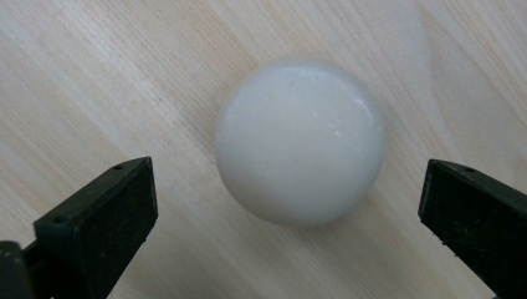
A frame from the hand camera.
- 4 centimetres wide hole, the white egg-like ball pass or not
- No
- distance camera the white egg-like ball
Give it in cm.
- 9.5 centimetres
